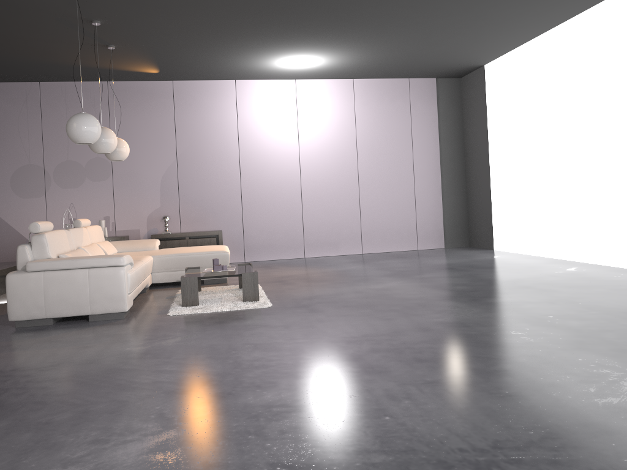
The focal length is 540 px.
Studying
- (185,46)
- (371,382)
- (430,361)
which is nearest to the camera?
(371,382)

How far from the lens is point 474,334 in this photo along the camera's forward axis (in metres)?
3.44

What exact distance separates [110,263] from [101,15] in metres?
2.84

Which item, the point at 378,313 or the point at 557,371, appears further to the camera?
the point at 378,313

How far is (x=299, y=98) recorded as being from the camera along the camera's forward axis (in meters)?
9.09

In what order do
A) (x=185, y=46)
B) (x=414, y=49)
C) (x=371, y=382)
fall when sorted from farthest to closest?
(x=414, y=49) > (x=185, y=46) > (x=371, y=382)

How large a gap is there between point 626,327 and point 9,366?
3809 millimetres

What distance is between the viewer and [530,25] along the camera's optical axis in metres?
6.84

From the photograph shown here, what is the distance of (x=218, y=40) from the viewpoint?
6775 millimetres

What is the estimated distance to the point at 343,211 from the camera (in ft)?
30.2

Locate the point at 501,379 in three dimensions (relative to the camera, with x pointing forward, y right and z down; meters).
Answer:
(2.58, 0.89, 0.81)

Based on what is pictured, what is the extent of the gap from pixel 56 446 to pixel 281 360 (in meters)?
1.29

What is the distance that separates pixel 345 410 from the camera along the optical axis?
229cm

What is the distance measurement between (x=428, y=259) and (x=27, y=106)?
6520 mm

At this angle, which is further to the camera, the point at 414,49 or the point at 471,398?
the point at 414,49

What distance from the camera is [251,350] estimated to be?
3337 millimetres

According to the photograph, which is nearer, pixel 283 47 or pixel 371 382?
pixel 371 382

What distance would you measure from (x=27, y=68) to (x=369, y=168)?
5.41m

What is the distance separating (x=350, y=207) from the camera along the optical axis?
30.3 ft

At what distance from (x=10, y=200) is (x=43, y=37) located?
3.09 metres

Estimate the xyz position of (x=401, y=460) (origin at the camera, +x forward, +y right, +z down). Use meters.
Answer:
(1.82, 0.29, 0.85)

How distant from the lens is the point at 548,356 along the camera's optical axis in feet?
9.50

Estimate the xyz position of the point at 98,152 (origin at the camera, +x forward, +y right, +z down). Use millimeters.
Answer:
(5846, -2313, -605)
